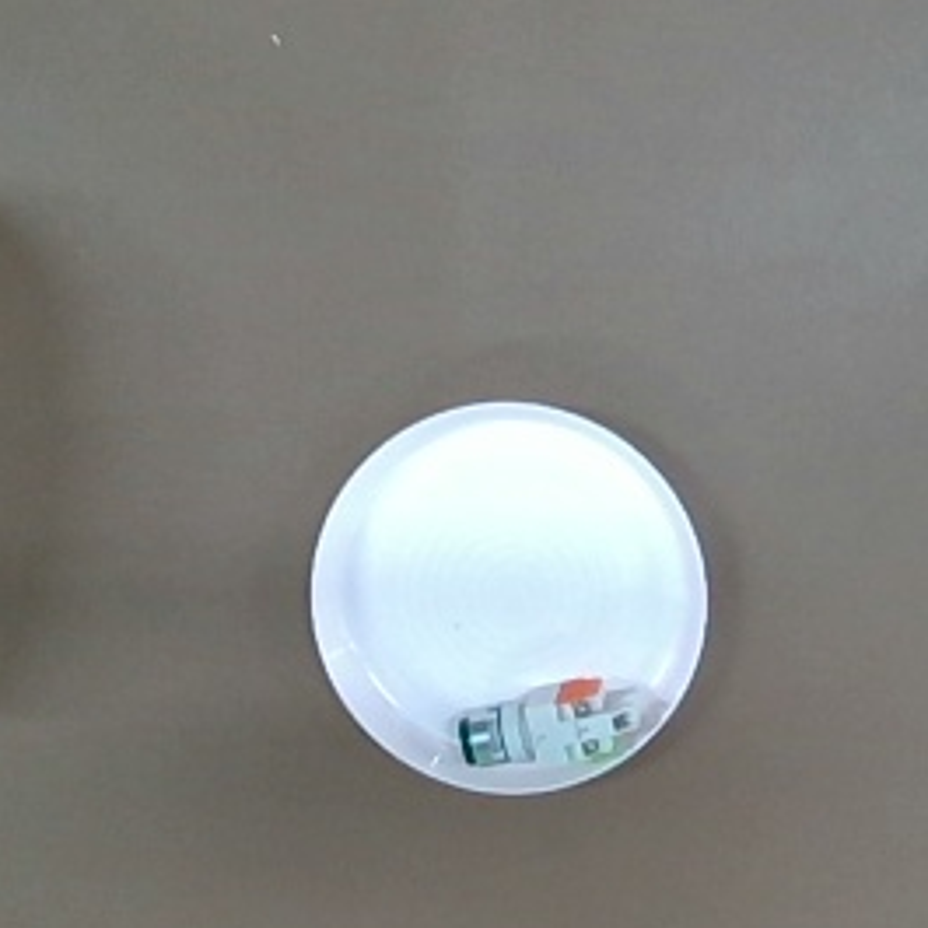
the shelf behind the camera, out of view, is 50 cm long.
For the thing at (506, 551), is its width over 300 mm? Reply YES or NO.
NO.
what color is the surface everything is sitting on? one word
gray
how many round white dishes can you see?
there's just one.
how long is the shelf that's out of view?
50 cm
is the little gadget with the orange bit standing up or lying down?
lying on its side
From this vantage point, how far off is the thing at (506, 551)? A rough figure will do. Use a full sentence.
Judging by eye, the thing at (506, 551) is 637 mm from the camera.
